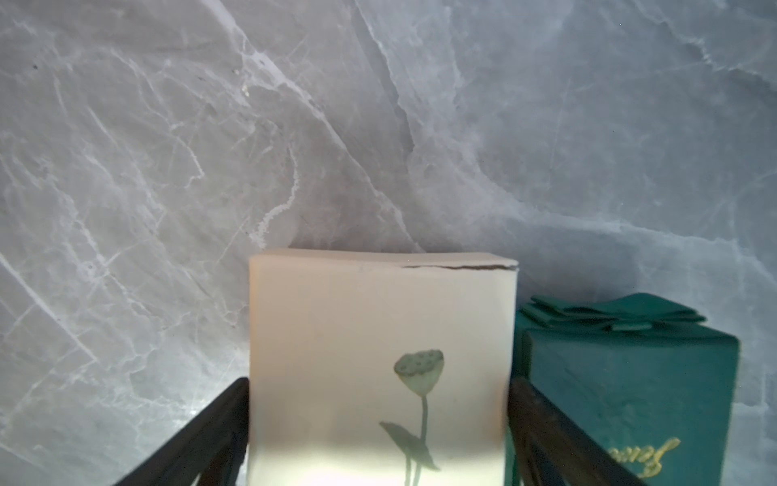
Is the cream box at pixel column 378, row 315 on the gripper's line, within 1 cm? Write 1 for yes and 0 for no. 0
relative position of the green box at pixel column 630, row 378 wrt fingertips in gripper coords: Right 8.8 cm, then up 0.3 cm, then forward 0.4 cm.
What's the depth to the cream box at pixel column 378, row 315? 8.6 cm.
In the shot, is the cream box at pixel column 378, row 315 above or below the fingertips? Above.
